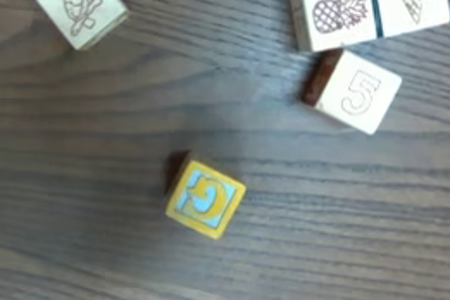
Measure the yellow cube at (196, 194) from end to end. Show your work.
Physical size ~ 3.0 cm
Opposite edges: (175, 184), (232, 213)
Size in the image = sqrt((232 - 175)**2 + (213 - 184)**2) = 64 px
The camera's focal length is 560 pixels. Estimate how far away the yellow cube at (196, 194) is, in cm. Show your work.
Distance from the camera = focal length * physical size / size in the image = 560 * 3.0 / 64 = 26.2 cm
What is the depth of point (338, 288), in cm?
30.3
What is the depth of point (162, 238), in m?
0.301
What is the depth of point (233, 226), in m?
0.299
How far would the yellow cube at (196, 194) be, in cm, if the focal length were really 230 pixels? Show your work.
Distance from the camera = focal length * physical size / size in the image = 230 * 3.0 / 64 = 10.8 cm
